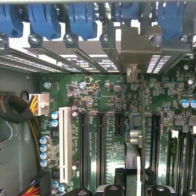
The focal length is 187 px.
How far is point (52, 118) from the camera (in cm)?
21.6
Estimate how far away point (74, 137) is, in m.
0.218
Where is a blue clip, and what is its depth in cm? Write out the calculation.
Pixel: (82, 18)
Edge pixels: (69, 23), (94, 19)
Apparent size = √((94 − 69)² + (23 − 19)²) = 25 px
Physical size ≈ 1.2 cm
Distance from the camera = focal length × physical size / apparent size = 187 × 1.2 / 25 = 9.0 cm
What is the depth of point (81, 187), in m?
0.220
